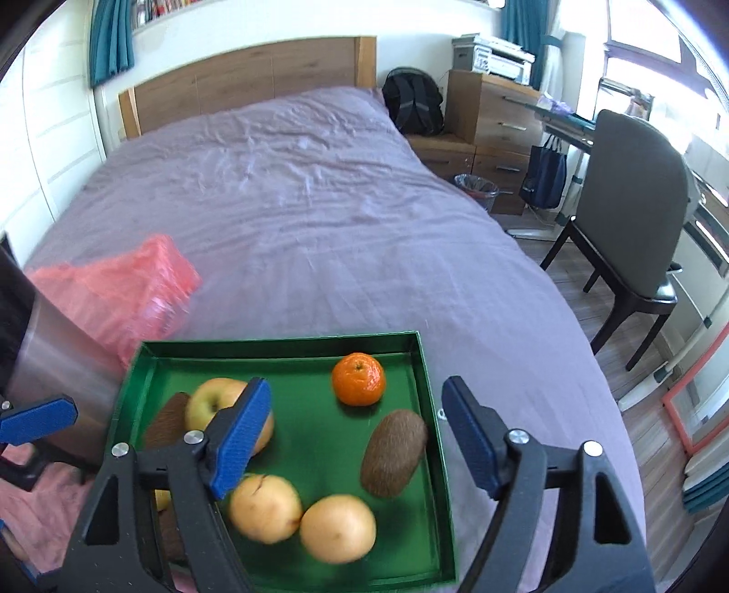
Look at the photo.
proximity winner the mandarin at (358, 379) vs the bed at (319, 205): the mandarin
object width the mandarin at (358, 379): 4.5 centimeters
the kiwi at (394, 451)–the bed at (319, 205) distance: 41.9 centimeters
